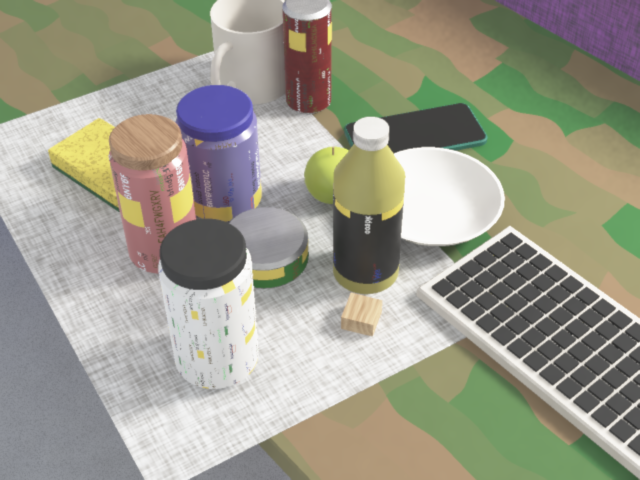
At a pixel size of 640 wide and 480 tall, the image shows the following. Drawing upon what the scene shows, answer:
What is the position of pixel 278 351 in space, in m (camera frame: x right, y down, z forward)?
(-0.038, 0.102, 0.903)

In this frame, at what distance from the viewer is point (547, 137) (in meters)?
1.112

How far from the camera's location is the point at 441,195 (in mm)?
1041

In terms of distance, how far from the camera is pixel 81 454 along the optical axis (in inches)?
61.57

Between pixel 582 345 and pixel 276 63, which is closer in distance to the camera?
pixel 582 345

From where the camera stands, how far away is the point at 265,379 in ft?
2.890

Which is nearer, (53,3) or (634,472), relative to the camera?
(634,472)

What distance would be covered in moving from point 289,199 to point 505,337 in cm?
28.3

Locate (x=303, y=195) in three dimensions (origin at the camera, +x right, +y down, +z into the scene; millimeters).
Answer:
(-17, -47, 1048)

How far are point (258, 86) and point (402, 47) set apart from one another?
0.209 meters

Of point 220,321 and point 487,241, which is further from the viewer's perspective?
point 487,241

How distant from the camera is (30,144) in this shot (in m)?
1.109

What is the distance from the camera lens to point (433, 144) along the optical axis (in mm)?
1092

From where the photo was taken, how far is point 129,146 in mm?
873

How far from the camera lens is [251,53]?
1.106 m

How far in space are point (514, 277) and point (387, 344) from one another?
0.141 metres

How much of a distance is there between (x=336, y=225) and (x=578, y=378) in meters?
0.253
